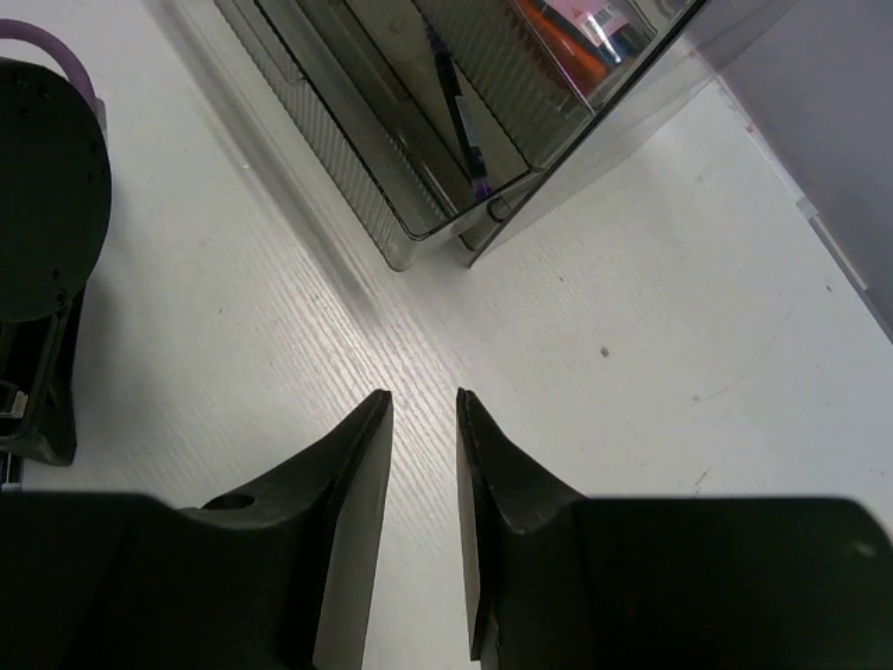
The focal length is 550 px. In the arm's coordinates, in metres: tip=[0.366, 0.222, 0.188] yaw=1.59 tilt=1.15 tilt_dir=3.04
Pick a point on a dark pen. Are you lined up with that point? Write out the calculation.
Dark pen: pixel (454, 105)
Where the gripper would land if lowered straight down: (360, 443)
Error right in the picture ≈ 0.032 m
Error up in the picture ≈ 0.168 m
Picture right, in the arm's axes = (cos(yaw), sin(yaw)) = (cos(1.59), sin(1.59)) = (-0.019, 1.000)
Picture up, in the arm's axes = (-sin(yaw), cos(yaw)) = (-1.000, -0.019)
Move = error right · picture right + error up · picture up = 0.032 · (-0.019, 1.000) + 0.168 · (-1.000, -0.019) = (-0.169, 0.029) m
New position = tip + move = (0.366, 0.222) + (-0.169, 0.029) = (0.197, 0.251) m
Distance to move = √((-0.169)² + 0.029²) = 0.171 m
Lined up (within 0.02 m)? 0.171 ≥ 0.02, so no
